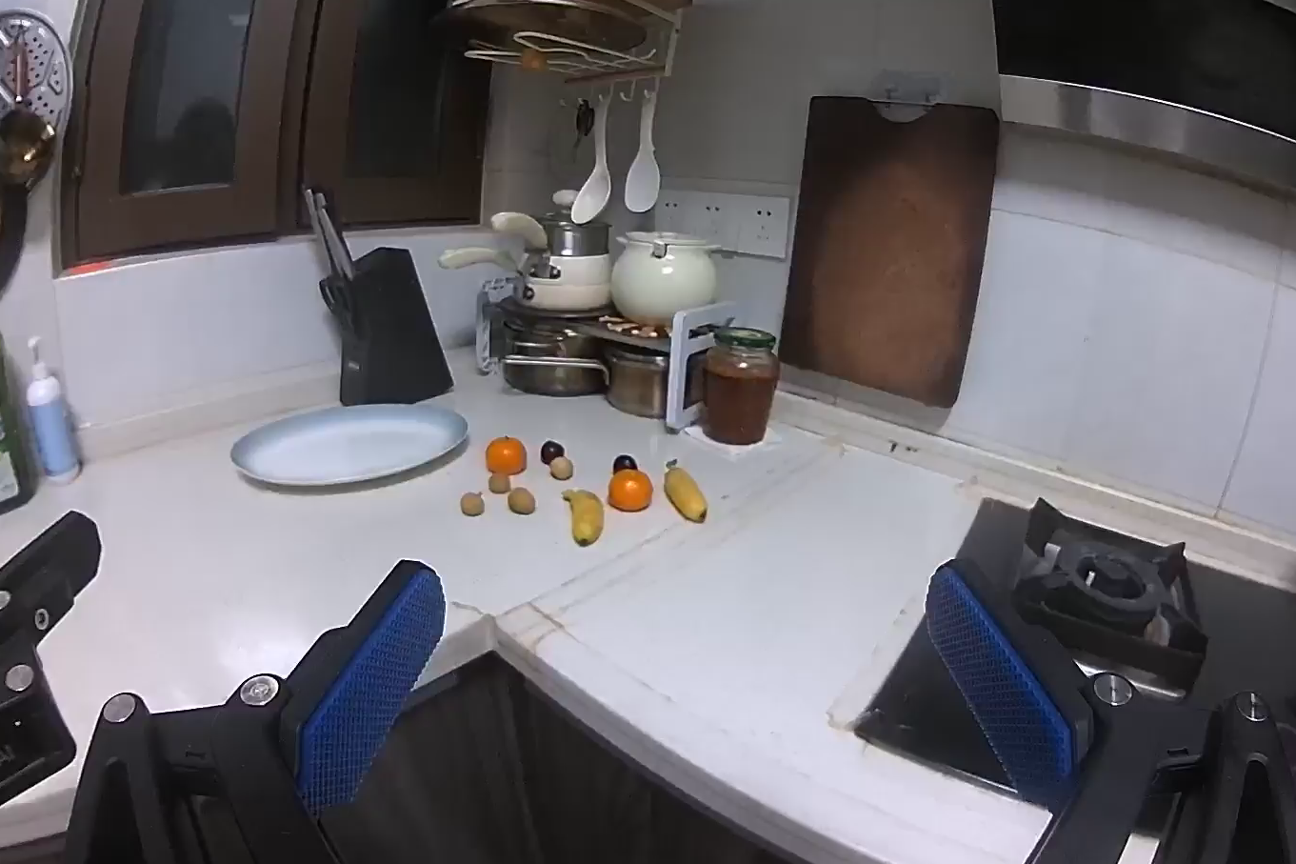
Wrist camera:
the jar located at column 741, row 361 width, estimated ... 0.092 meters.
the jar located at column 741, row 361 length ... 0.155 meters.
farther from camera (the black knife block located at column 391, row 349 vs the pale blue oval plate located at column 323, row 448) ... The black knife block.
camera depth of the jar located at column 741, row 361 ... 0.755 meters.
